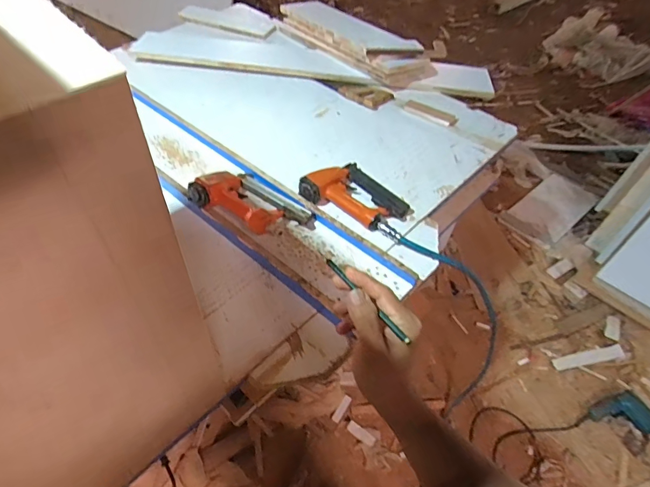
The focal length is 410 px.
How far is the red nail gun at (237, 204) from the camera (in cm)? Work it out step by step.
Endpoints: (199, 176), (313, 229)
Real size ≈ 27.2 cm
Apparent size = √((313 - 199)² + (229 - 176)²) = 126 px
Depth = focal length × real size / apparent size = 410 × 27.2 / 126 = 88.5 cm
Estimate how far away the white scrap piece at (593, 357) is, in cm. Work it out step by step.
Endpoints: (552, 364), (623, 350)
Real size ≈ 27.0 cm
Apparent size = √((623 - 552)² + (364 - 350)²) = 72 px
Depth = focal length × real size / apparent size = 410 × 27.0 / 72 = 153.8 cm
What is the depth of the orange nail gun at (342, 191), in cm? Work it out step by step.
Endpoints: (309, 172), (406, 218)
Real size ≈ 24.3 cm
Apparent size = √((406 - 309)² + (218 - 172)²) = 107 px
Depth = focal length × real size / apparent size = 410 × 24.3 / 107 = 93.1 cm
